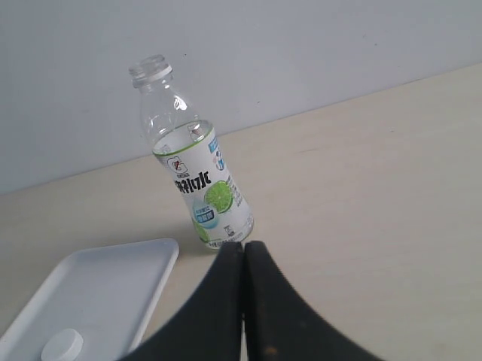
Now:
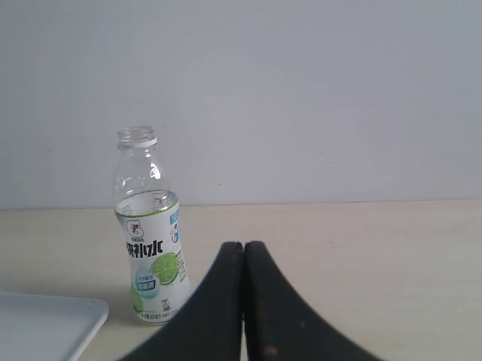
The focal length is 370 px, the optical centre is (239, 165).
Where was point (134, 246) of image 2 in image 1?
[182, 182]
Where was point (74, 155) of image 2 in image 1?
[105, 109]
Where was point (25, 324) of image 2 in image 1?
[108, 274]
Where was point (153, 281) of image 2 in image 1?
[210, 212]
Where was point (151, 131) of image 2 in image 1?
[162, 59]
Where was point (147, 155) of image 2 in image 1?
[166, 86]
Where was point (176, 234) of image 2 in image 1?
[220, 161]
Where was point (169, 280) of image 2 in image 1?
[225, 208]
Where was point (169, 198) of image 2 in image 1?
[202, 126]
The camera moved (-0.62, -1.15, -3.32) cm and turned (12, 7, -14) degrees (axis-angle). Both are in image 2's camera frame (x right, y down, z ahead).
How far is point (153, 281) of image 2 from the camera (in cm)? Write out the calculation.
Same point in image 1: (210, 212)
Lens distortion: small
With the camera's turn undone = (210, 212) rotated by (-12, -7, 14) degrees = (140, 280)
Parallax in x = 140 - 153 = -13 px
Pixels from centre = 140 - 239 = -99 px
Depth = (focal length × move right - pixels from centre × move ahead) / parallax = (370 × (-0.62) - (-99) × (-3.32)) / (-13) = (-229.4 - 328.68) / (-13) = -558.08 / (-13) = 42.9 cm
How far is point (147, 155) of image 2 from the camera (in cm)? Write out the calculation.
Same point in image 1: (166, 86)
Lens distortion: small
With the camera's turn undone = (166, 86) rotated by (-12, -7, 14) degrees = (133, 142)
Parallax in x = 133 - 147 = -14 px
Pixels from centre = 133 - 239 = -106 px
Depth = (focal length × move right - pixels from centre × move ahead) / parallax = (370 × (-0.62) - (-106) × (-3.32)) / (-14) = (-229.4 - 351.92) / (-14) = -581.32 / (-14) = 41.5 cm
